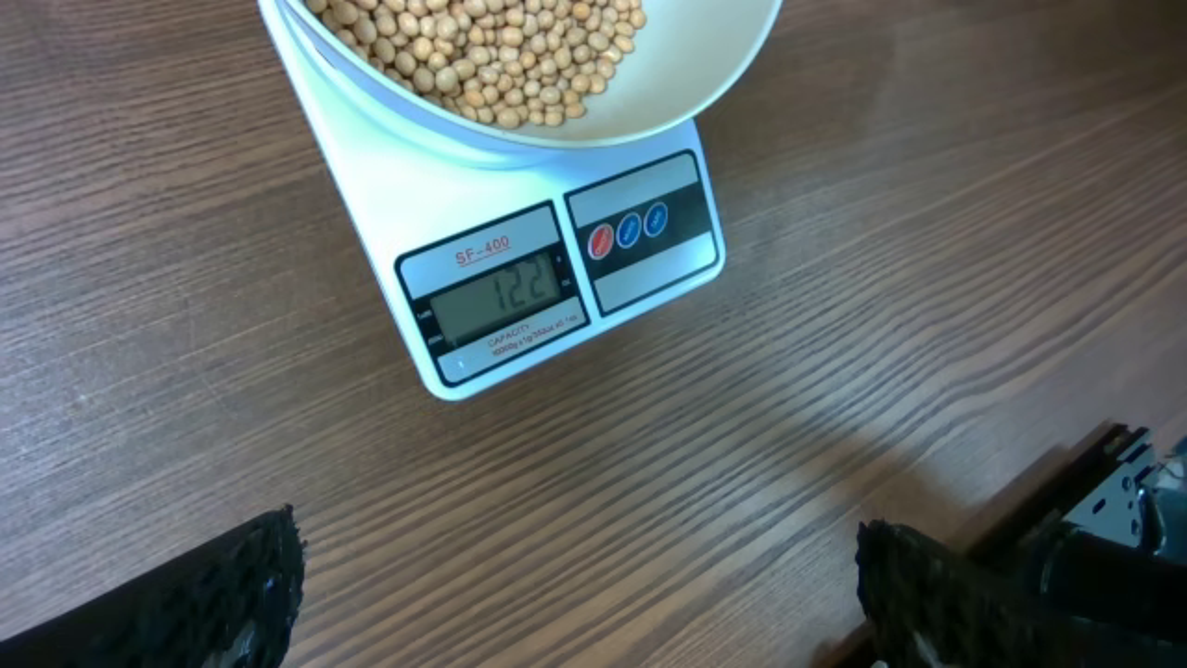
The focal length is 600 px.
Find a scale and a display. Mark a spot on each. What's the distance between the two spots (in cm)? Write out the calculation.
Scale: pixel (525, 253), depth: about 24.3 cm
Display: pixel (501, 297), depth: about 24.3 cm
Gap across the image: about 2.0 cm
Depth gap = 24.3 - 24.3 = 0.0 cm
Total distance = sqrt(gap across the image^2 + depth gap^2) = sqrt(2.0^2 + 0.0^2) = 2.0 cm
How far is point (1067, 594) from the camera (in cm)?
36.0
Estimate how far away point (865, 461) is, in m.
0.357
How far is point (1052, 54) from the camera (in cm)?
40.7
